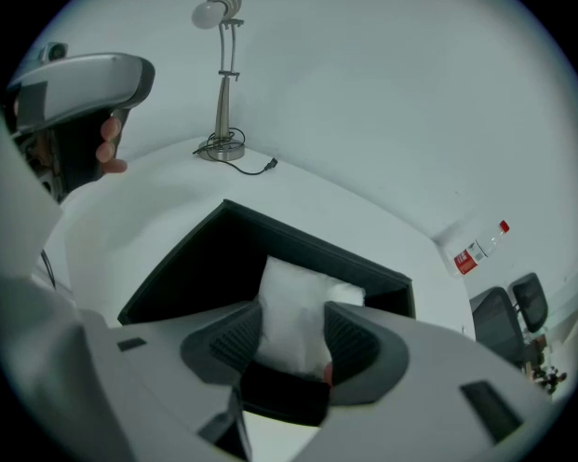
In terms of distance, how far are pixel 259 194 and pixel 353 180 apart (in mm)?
298

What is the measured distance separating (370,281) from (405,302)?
0.126ft

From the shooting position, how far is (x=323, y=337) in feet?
0.326

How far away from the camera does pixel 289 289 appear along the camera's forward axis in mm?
117

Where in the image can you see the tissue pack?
(295, 307)

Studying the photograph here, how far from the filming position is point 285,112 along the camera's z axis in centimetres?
36.9

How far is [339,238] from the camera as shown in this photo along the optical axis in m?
0.266

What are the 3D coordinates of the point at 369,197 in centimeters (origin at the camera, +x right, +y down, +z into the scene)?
(25.8, -10.7, 41.3)

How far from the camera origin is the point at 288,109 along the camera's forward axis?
14.19 inches

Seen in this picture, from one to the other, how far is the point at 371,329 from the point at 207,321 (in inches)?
3.41

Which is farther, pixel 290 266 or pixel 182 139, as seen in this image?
pixel 182 139

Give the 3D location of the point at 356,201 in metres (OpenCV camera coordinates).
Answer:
(0.197, -0.085, 0.381)

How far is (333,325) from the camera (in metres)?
0.092

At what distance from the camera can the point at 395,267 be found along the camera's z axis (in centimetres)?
24.7

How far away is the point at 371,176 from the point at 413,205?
0.531 feet

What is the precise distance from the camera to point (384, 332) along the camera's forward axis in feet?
0.163

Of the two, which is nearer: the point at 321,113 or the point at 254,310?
the point at 254,310

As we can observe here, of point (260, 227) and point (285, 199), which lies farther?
point (285, 199)
